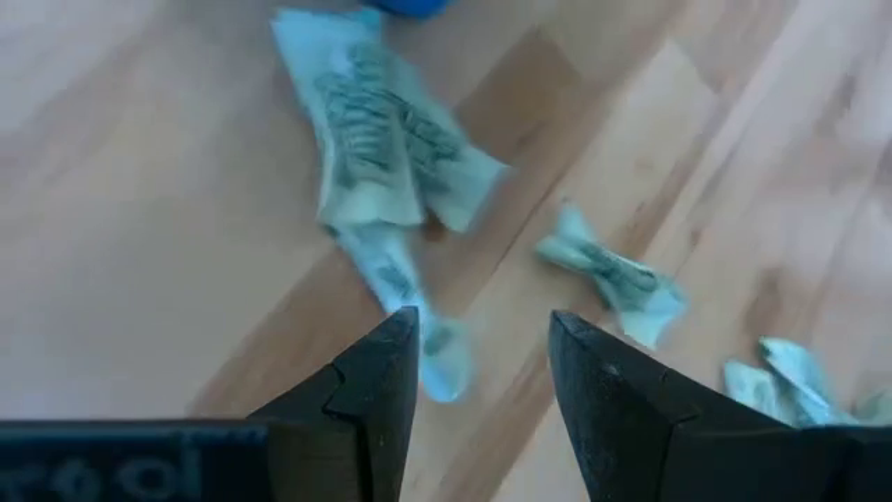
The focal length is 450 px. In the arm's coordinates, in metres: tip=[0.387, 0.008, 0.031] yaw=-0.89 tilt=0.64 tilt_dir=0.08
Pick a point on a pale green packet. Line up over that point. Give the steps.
Pale green packet: pixel (339, 62)
Where the gripper would land: (463, 333)
Offset right in the picture: about -0.037 m
Offset up in the picture: about 0.069 m
Picture right, in the arm's axes = (cos(yaw), sin(yaw)) = (cos(-0.89), sin(-0.89)) = (0.629, -0.777)
Picture up, in the arm's axes = (-sin(yaw), cos(yaw)) = (0.777, 0.629)
Move = offset right * picture right + offset up * picture up = -0.037 * (0.629, -0.777) + 0.069 * (0.777, 0.629) = (0.030, 0.072) m
Goal = tip + move = (0.387, 0.008) + (0.030, 0.072) = (0.417, 0.080) m
Distance to move = sqrt(0.030^2 + 0.072^2) = 0.078 m
Already lined up (within 0.02 m)? 0.078 >= 0.02, so no
